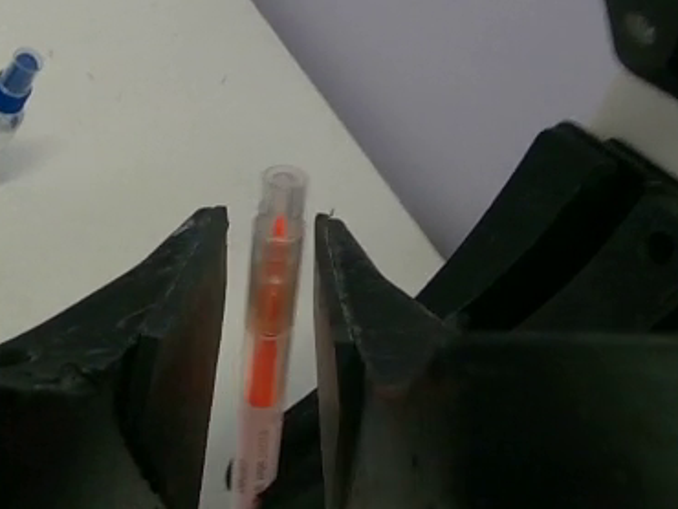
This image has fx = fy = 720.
What's the distance from the claw tips to the blue cap at pixel (8, 92), in meters?
Answer:
0.317
